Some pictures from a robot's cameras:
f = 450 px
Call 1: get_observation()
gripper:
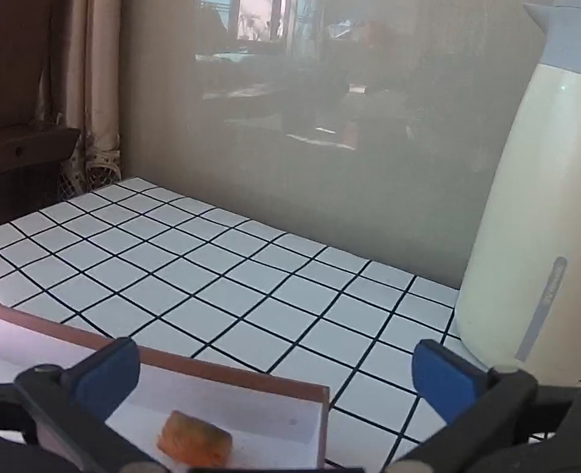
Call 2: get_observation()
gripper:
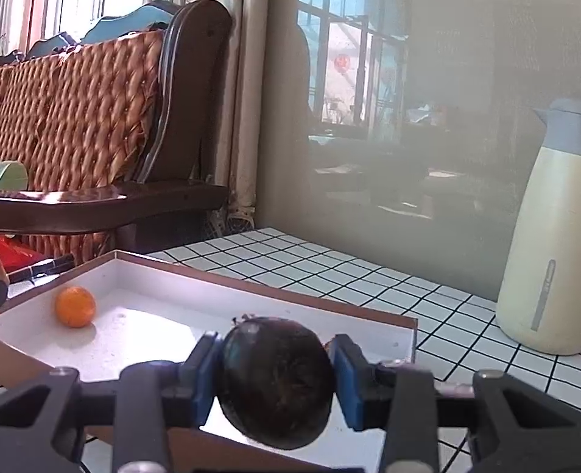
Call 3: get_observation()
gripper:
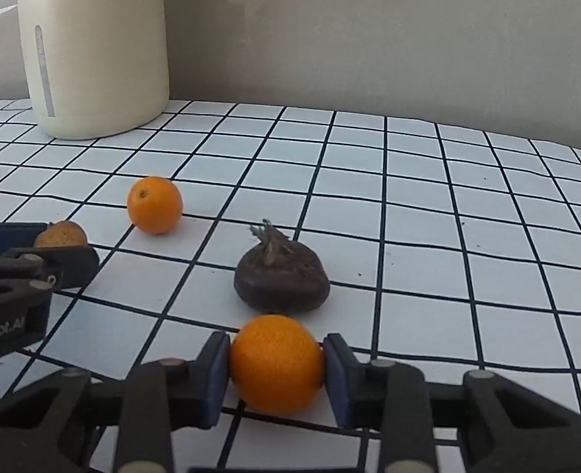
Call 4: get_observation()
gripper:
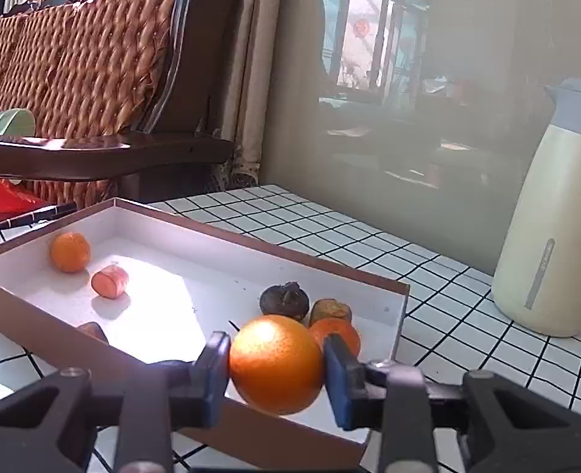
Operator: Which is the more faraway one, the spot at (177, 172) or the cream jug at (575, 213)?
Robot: The spot at (177, 172).
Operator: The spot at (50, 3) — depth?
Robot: 119.4 cm.
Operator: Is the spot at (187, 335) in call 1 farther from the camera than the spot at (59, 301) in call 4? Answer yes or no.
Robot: No.
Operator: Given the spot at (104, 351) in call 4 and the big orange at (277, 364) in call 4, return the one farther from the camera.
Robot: The spot at (104, 351) in call 4.
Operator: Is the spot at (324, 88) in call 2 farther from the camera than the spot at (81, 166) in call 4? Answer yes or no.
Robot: Yes.
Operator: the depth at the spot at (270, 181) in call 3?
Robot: 30.4 cm.
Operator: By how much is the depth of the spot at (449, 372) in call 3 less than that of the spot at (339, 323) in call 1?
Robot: 17.2 cm.
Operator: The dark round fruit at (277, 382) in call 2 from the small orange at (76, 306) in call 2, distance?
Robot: 34.3 cm.
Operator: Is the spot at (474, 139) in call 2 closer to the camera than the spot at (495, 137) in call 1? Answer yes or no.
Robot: No.
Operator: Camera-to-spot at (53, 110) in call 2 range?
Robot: 100.0 cm.
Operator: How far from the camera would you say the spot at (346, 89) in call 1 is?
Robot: 44.0 cm.
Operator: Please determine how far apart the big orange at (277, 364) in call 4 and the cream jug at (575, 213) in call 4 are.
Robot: 40.9 cm.
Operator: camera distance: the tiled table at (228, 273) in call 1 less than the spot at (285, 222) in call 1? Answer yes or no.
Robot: Yes.
